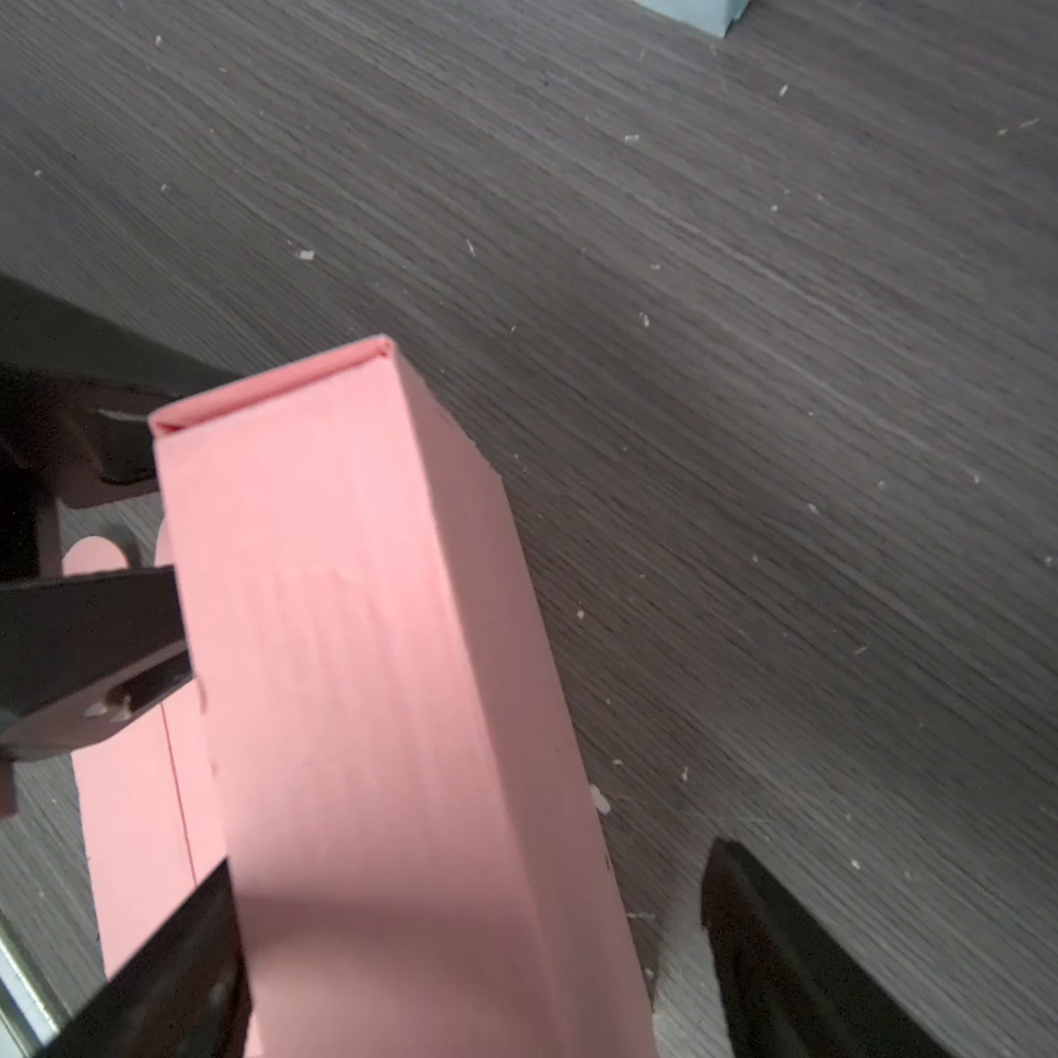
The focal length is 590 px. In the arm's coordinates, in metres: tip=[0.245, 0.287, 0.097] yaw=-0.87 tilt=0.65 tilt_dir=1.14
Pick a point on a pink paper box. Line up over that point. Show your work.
Pink paper box: pixel (424, 883)
Going straight down, the gripper lands at: (482, 871)
Error right in the picture ≈ -0.001 m
Error up in the picture ≈ 0.006 m, ignoring height (the point only appears below the landing spot because of the viewpoint)
Picture right, in the arm's axes = (cos(yaw), sin(yaw)) = (cos(-0.87), sin(-0.87)) = (0.645, -0.764)
Picture up, in the arm's axes = (-sin(yaw), cos(yaw)) = (0.764, 0.645)
Move = error right × picture right + error up × picture up = -0.001 × (0.645, -0.764) + 0.006 × (0.764, 0.645) = (0.004, 0.005) m
Goal = tip + move = (0.245, 0.287) + (0.004, 0.005) = (0.249, 0.292) m
Distance to move = √(0.004² + 0.005²) = 0.006 m
Lined up already (within 0.02 m)? 0.006 < 0.02, so yes
